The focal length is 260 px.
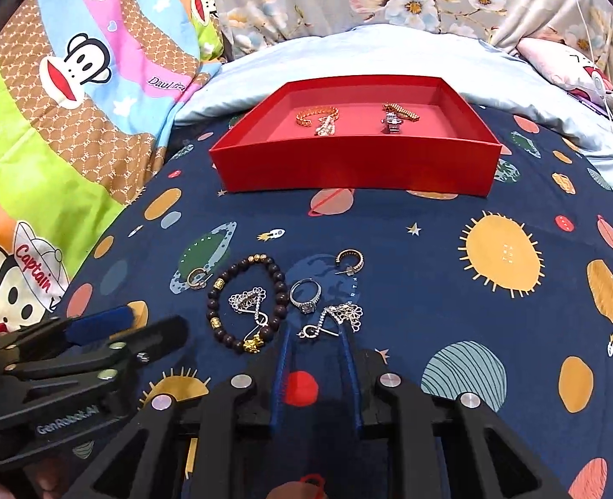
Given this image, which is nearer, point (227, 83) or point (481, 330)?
point (481, 330)

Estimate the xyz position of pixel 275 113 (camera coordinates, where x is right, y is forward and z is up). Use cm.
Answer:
(-4.4, 33.3, 19.0)

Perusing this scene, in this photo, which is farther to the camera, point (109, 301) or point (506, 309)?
point (109, 301)

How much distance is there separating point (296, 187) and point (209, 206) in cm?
8.8

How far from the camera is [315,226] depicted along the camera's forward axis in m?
0.197

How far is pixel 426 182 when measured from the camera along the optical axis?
7.50 inches

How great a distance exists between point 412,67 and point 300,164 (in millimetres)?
412

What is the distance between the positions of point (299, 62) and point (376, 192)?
52.1 cm

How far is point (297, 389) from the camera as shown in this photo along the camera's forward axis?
122 millimetres

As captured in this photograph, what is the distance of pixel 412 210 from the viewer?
0.616 feet

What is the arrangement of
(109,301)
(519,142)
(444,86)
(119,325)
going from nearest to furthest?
(119,325), (109,301), (519,142), (444,86)

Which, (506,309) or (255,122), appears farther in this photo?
(255,122)

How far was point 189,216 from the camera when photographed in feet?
0.797

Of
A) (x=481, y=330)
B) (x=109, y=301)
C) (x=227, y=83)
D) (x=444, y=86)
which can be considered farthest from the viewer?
(x=227, y=83)

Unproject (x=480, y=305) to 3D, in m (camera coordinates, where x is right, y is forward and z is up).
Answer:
(0.102, 0.129, -0.032)

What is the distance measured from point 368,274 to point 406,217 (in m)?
0.058

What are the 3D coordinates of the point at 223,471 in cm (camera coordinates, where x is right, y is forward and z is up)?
(-1.9, 4.1, -4.9)

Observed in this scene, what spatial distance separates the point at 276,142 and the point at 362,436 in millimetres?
195

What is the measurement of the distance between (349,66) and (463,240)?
17.78 inches

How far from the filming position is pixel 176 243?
22.0cm

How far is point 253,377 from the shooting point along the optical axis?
0.081 m

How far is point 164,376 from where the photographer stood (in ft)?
0.450

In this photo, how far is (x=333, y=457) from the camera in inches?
3.74
